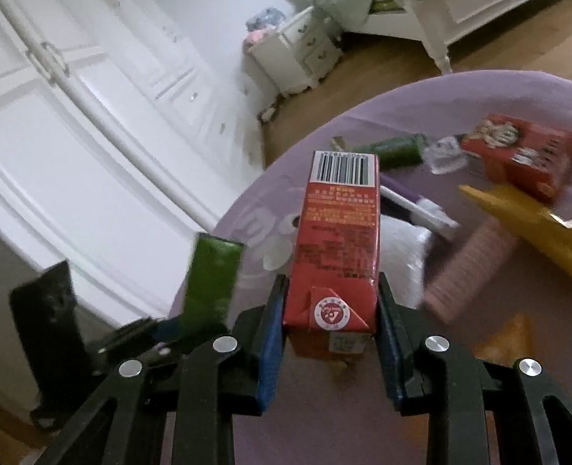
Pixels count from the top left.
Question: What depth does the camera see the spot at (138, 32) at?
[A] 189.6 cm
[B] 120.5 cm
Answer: [B] 120.5 cm

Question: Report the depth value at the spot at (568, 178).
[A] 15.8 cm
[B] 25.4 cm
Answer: [A] 15.8 cm

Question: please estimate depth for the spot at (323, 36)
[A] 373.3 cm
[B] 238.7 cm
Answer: [B] 238.7 cm

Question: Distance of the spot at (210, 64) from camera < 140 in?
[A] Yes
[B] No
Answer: [A] Yes

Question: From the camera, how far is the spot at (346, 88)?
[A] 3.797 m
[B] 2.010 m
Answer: [B] 2.010 m

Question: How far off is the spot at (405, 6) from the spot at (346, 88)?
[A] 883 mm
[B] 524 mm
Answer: [A] 883 mm

